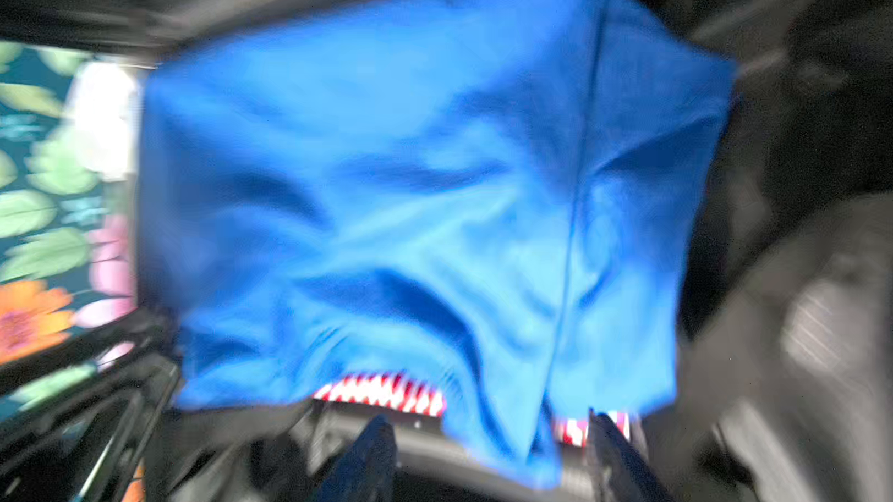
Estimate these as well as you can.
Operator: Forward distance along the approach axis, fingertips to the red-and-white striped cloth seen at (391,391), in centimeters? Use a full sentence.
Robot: Along the tool axis, the red-and-white striped cloth seen at (391,391) sits beyond the tool tip by 10.8 centimeters.
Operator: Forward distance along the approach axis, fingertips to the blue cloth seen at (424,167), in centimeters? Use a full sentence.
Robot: Along the tool axis, the blue cloth seen at (424,167) sits beyond the tool tip by 9.8 centimeters.
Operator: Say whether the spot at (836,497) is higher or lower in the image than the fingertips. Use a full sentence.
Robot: In the image, the spot at (836,497) appears lower than the fingertips.
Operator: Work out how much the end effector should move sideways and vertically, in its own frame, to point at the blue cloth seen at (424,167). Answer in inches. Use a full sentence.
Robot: The in-plane displacement from the gripper axis to the blue cloth seen at (424,167) amounts to 0.9 inches left and 1.3 inches up.
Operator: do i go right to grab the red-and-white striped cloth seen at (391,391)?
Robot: No
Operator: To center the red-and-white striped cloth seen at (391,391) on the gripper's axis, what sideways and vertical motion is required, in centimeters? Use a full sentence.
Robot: In the gripper frame, pointing the fingers straight at the red-and-white striped cloth seen at (391,391) calls for a shift of 5.6 centimeters left and 11.3 centimeters down.
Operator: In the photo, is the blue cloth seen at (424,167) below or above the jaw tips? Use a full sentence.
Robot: In the photo, the blue cloth seen at (424,167) is above the jaw tips.
